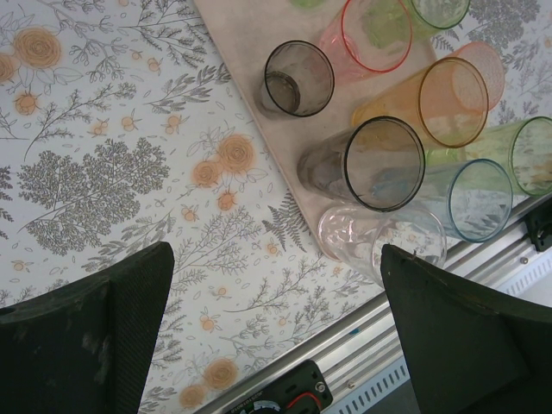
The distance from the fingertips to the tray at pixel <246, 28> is 0.328 meters.
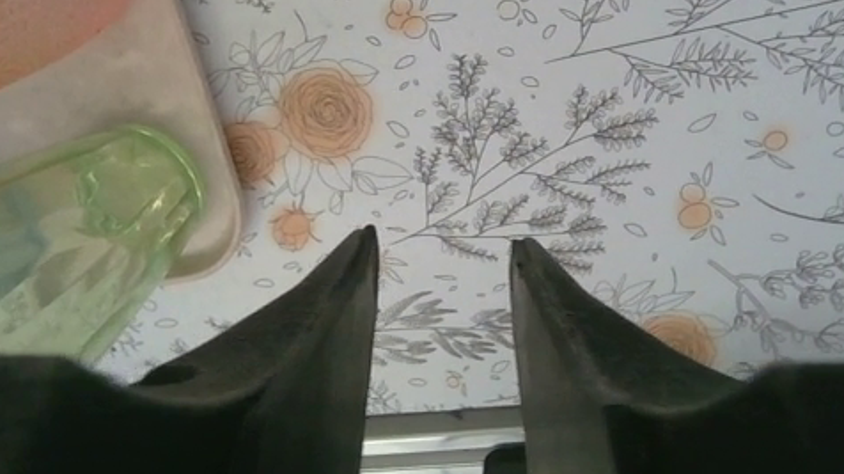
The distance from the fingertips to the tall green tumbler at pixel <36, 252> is 0.125 meters.
